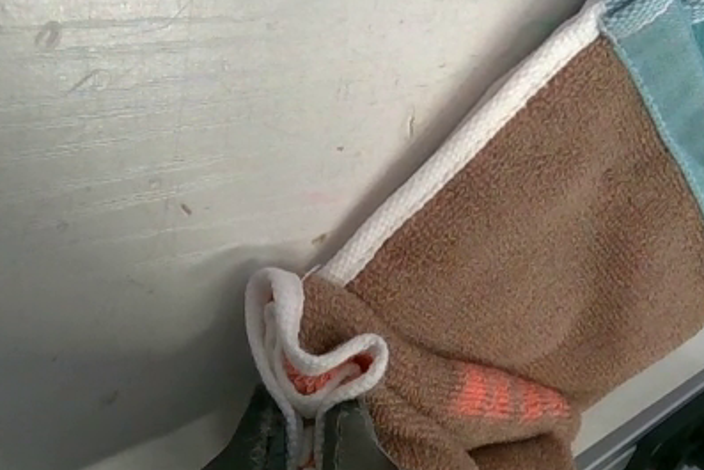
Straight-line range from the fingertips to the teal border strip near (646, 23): 10.3 cm.
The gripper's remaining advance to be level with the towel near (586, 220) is 4.5 cm.
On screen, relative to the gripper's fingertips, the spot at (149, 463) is lower.
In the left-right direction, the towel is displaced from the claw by 6.6 cm right.
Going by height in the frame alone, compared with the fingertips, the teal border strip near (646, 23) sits higher.
